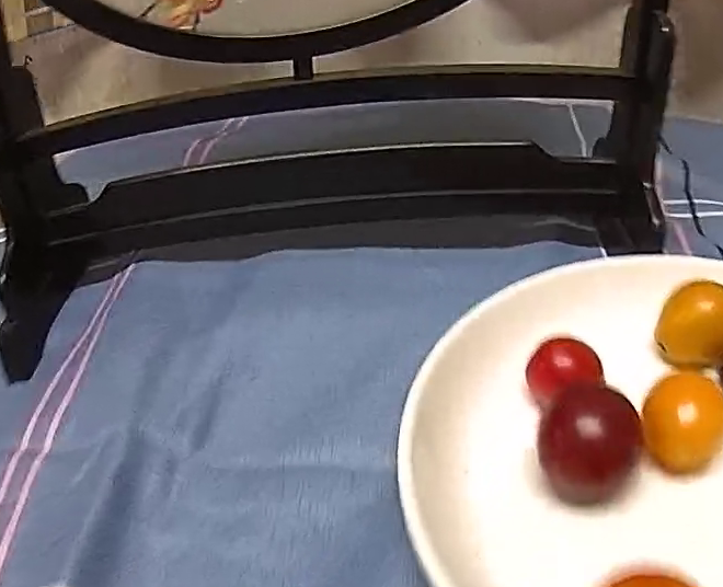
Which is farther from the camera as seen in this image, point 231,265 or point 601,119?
point 601,119

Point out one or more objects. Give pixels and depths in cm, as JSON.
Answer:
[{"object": "blue striped tablecloth", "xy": [85, 491], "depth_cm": 24.5}]

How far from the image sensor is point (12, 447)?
285mm

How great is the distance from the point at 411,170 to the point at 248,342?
0.400ft

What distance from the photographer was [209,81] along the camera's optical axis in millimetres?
1043

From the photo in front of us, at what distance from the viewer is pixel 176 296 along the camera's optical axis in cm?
35.9

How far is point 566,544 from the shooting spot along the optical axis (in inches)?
8.05

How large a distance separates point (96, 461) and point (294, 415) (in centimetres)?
8.6

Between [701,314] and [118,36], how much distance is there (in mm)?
299

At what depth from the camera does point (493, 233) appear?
39.0 centimetres

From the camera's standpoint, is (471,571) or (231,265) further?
(231,265)

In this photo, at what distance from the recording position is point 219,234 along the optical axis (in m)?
0.37

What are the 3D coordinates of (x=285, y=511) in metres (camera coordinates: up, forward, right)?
(-0.078, 0.238, -0.030)

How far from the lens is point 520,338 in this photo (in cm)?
27.4

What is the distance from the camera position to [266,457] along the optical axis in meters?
0.26

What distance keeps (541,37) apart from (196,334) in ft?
2.68

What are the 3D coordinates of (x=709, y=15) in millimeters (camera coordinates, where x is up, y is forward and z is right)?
(460, 880, 490)

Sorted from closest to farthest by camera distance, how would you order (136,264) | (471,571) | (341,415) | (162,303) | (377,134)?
(471,571), (341,415), (162,303), (136,264), (377,134)
